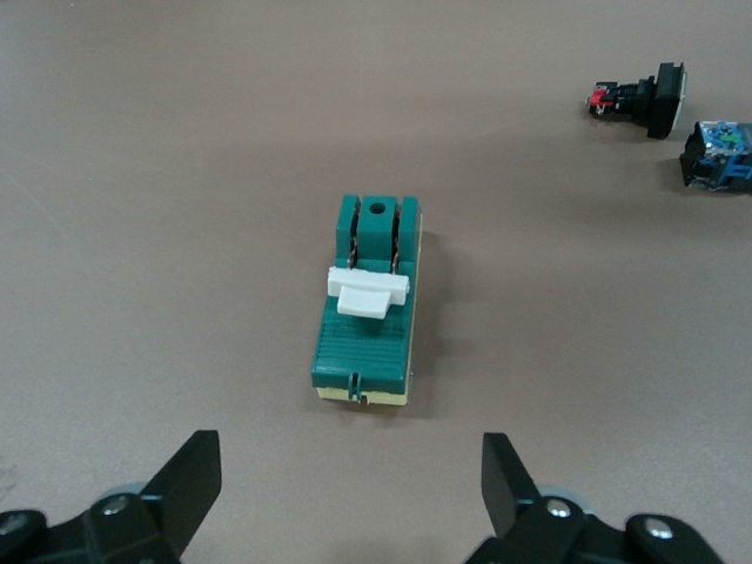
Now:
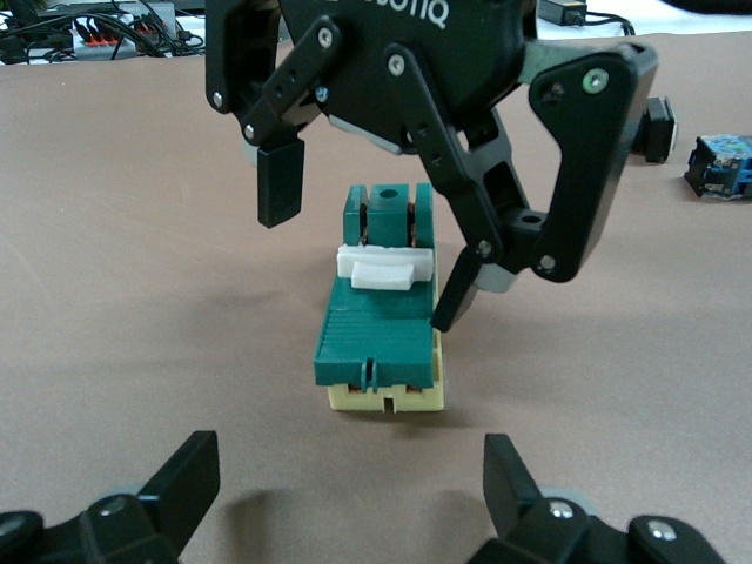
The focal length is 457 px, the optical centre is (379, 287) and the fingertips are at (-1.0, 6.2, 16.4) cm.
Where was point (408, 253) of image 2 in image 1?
[387, 280]
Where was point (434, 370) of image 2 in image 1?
[406, 381]
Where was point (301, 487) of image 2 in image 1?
[296, 480]
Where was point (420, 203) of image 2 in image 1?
[403, 222]
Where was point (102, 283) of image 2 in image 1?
[130, 263]
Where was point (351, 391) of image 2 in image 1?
[338, 388]
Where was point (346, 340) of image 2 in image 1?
[336, 353]
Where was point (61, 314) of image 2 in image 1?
[99, 294]
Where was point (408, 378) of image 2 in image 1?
[385, 388]
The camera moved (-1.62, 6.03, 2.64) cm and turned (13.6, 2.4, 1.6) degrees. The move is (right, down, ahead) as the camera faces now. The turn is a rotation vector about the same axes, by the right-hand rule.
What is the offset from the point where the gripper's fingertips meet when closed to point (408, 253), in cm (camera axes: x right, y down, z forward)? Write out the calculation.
In image 1: (387, 280)
Lens distortion: small
Without the rotation = (387, 280) rotated by (-13.6, -2.4, -1.6) degrees = (369, 390)
Shift in y = 390 − 253 = 137 px
Pixels from centre = 390 − 287 = 103 px
Depth = (focal length × move down − pixels from centre × move ahead) / shift = (457 × 6.03 − 103 × 2.64) / 137 = (2755.71 − 271.92) / 137 = 2483.79 / 137 = 18.1 cm
Right of the camera = (x − centre x) × depth / focal length = (408 − 379) × 18.1 / 457 = 1.1 cm
Down from the camera = (y − centre y) × depth / focal length = (253 − 287) × 18.1 / 457 = -1.3 cm
From the fingertips = (right, down, depth) − fingertips = (1.1, -1.3, 18.1) − (-1.0, 6.2, 16.4) = (2.1, -7.5, 1.7) cm
If I closed now, would that point be between the fingertips? no
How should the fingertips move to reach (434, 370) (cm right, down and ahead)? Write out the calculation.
In image 1: (406, 381)
Lens distortion: small
Without the rotation = (406, 381) rotated by (-13.6, -2.4, -1.6) degrees = (393, 501)
Shift in y = 501 − 370 = 131 px
Pixels from centre = 501 − 287 = 214 px
Depth = (focal length × move down − pixels from centre × move ahead) / shift = (457 × 6.03 − 214 × 2.64) / 131 = (2755.71 − 564.96) / 131 = 2190.75 / 131 = 16.7 cm
Right of the camera = (x − centre x) × depth / focal length = (434 − 379) × 16.7 / 457 = 2.0 cm
Down from the camera = (y − centre y) × depth / focal length = (370 − 287) × 16.7 / 457 = 3.0 cm
From the fingertips = (right, down, depth) − fingertips = (2.0, 3.0, 16.7) − (-1.0, 6.2, 16.4) = (3.0, -3.2, 0.3) cm
If I closed now, would that point be between the fingertips? no
